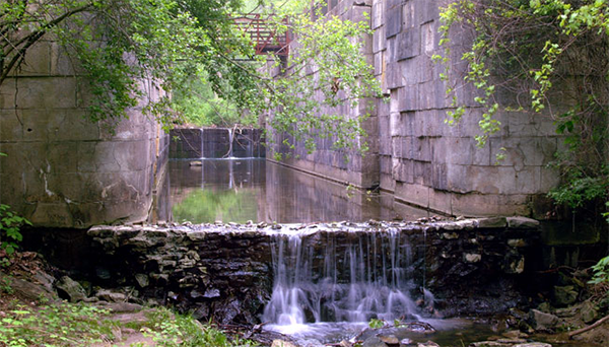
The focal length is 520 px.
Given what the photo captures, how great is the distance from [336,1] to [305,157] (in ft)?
20.1

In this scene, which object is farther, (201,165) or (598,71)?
(201,165)

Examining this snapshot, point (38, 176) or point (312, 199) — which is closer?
point (38, 176)

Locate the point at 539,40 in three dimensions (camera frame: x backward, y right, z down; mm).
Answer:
(-7516, 3395, -1928)

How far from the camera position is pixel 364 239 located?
7473 mm

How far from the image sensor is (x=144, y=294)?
6.95 m

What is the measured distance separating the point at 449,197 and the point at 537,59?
2743 mm

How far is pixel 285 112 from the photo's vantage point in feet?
26.7

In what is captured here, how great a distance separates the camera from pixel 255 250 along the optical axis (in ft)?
23.8

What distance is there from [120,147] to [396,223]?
4243 mm

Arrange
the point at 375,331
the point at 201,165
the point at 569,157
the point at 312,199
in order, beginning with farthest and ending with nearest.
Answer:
1. the point at 201,165
2. the point at 312,199
3. the point at 569,157
4. the point at 375,331

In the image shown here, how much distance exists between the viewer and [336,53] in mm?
8789

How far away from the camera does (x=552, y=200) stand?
26.5 ft

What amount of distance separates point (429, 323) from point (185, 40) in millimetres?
4814

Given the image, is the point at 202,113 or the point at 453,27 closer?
the point at 453,27

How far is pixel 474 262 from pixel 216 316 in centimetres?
382

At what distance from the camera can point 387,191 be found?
13555 millimetres

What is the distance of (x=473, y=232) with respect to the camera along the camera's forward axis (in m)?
7.80

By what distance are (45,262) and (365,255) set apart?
440 cm

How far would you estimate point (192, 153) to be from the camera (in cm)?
2748

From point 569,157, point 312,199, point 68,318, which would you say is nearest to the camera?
point 68,318

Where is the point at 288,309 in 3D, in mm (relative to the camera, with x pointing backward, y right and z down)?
(-7000, -212, 1837)

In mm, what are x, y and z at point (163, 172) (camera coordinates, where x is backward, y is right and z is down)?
(-18109, -4894, -18)
